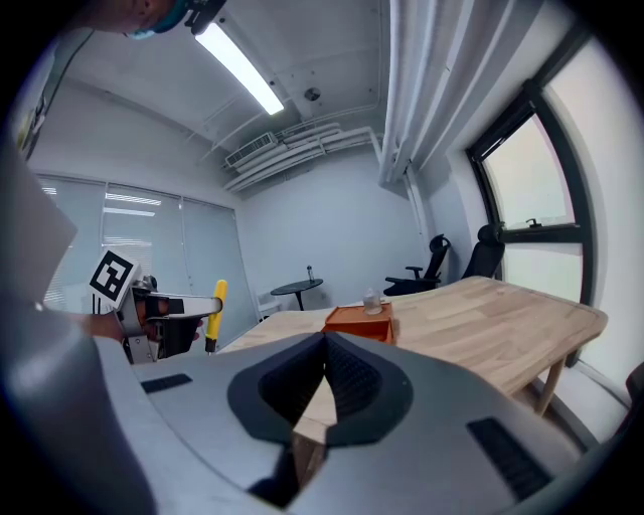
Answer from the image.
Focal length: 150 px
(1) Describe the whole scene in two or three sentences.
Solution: A gripper's dark jaws fill the foreground, facing a light wooden table in a white-walled room. At the left, a hand holds another gripper device with a black-and-white marker next to a yellow object. Black chairs, a small round dark table and a dark-framed window are further back, with pipes running along the ceiling.
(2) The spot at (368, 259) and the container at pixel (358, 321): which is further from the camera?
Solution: spot at (368, 259)
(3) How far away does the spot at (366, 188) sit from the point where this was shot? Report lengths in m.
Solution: 2.24
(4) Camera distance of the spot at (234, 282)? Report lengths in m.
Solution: 2.43
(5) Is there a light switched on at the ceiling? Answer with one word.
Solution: Yes
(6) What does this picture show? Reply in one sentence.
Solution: A wide-angle view from a gripper shows a white room with a wooden table, an orange box on it, and office chairs near a window.
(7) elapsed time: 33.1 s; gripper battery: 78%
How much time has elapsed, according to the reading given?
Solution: 33.1 s
